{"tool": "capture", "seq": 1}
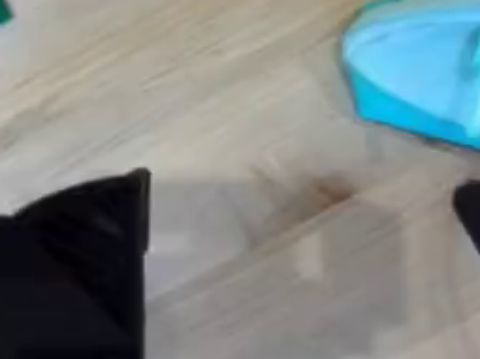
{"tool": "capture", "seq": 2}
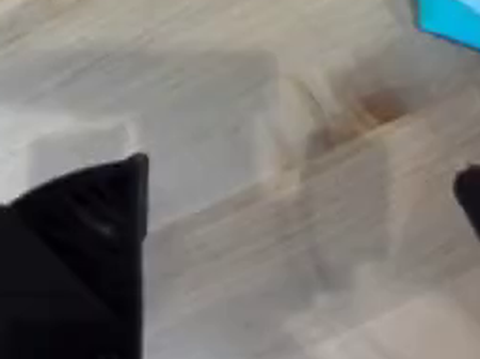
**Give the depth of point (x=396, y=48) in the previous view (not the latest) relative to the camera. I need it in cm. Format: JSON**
{"estimate_cm": 37.9}

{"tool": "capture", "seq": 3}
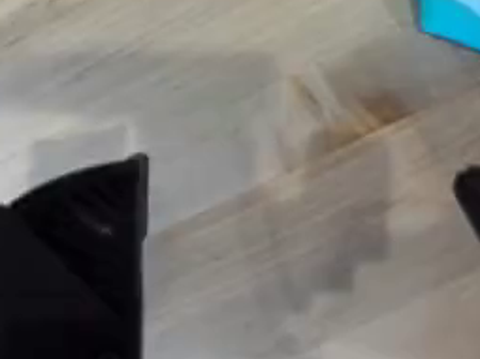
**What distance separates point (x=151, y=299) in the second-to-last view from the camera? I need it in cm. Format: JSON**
{"estimate_cm": 36.0}

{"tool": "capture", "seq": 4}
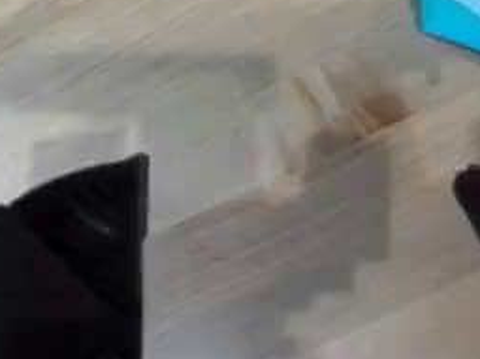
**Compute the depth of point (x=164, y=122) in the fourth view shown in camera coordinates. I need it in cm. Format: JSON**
{"estimate_cm": 35.8}

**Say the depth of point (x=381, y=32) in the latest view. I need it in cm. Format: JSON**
{"estimate_cm": 37.7}

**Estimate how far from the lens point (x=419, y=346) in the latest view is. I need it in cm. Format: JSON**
{"estimate_cm": 38.7}

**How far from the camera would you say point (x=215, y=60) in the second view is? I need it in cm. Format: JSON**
{"estimate_cm": 36.1}

